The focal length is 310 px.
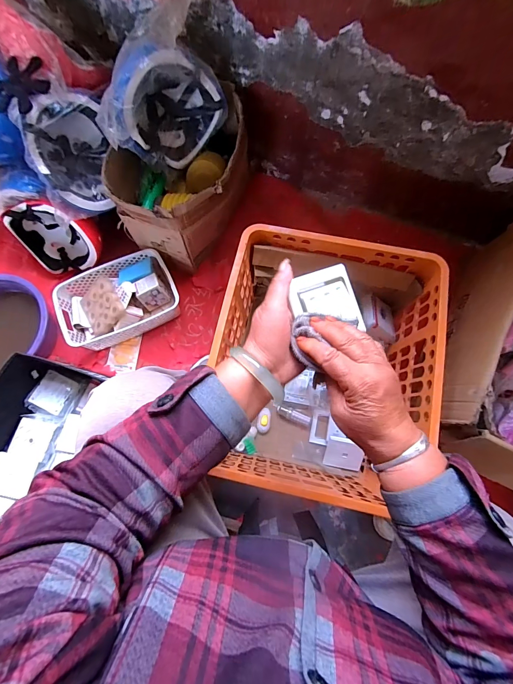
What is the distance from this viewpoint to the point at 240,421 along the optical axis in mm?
298

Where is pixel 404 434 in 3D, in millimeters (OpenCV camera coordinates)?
(132, 82, 275)

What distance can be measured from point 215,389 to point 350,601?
0.694 ft

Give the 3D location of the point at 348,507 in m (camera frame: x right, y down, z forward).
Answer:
(0.140, 0.252, 0.468)

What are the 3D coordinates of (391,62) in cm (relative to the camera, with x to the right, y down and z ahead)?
(25.5, -52.8, 57.9)

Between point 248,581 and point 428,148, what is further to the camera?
point 428,148

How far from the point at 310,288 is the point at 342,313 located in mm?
46

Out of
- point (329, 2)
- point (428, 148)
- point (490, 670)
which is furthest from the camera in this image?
point (428, 148)

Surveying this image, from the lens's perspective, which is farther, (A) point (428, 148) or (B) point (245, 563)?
(A) point (428, 148)

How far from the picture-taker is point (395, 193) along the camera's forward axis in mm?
898

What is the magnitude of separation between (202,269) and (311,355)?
66.5 cm

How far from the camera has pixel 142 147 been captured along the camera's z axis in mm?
679

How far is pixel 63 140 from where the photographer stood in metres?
0.74

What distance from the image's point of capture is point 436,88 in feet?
1.96

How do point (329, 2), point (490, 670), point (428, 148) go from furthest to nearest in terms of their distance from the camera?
point (428, 148)
point (329, 2)
point (490, 670)

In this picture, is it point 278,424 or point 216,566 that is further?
point 278,424

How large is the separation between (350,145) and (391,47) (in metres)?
0.21

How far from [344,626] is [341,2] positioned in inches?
34.01

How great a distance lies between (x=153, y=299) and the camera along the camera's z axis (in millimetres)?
813

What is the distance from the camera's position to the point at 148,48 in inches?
21.59

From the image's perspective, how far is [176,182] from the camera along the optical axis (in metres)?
0.78

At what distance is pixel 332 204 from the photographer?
93.8cm

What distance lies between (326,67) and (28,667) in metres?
0.89
